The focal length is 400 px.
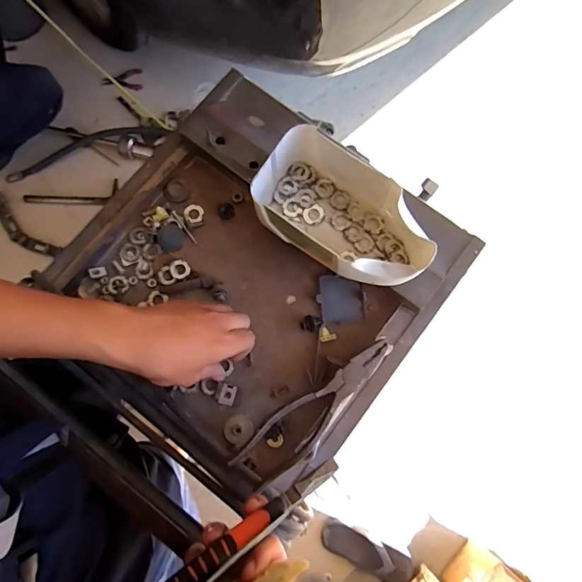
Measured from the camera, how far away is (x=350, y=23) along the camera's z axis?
1.22 meters

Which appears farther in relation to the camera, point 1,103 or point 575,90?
point 575,90

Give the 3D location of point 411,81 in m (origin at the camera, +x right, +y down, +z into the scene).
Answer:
(0.476, -0.832, 1.584)

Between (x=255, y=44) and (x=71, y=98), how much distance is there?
33.67 inches

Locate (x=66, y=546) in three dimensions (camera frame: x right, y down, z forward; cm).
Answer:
(-17.6, 20.1, 31.3)

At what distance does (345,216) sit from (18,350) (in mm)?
319

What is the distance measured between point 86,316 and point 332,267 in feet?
0.75

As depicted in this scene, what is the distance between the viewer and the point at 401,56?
5.108 feet

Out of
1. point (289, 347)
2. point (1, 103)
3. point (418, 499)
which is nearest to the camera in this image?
point (289, 347)

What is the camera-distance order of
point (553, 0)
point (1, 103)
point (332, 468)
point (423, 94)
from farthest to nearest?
point (553, 0), point (423, 94), point (1, 103), point (332, 468)

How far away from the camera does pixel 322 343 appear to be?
17.50 inches

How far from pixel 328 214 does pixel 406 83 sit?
4.663 feet

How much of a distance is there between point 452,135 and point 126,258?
1.59 metres

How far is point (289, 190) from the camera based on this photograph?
0.44m

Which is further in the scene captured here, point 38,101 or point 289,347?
point 38,101

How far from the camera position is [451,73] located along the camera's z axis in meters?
1.65

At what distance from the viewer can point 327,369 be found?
432mm

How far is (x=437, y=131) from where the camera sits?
163.4 centimetres

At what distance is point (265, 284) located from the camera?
1.498ft

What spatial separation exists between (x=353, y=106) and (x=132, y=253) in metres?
1.33

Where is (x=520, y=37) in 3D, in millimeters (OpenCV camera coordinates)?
(1004, -1110, 1753)

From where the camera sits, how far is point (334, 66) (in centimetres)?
110.2

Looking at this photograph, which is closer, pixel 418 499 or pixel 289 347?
pixel 289 347
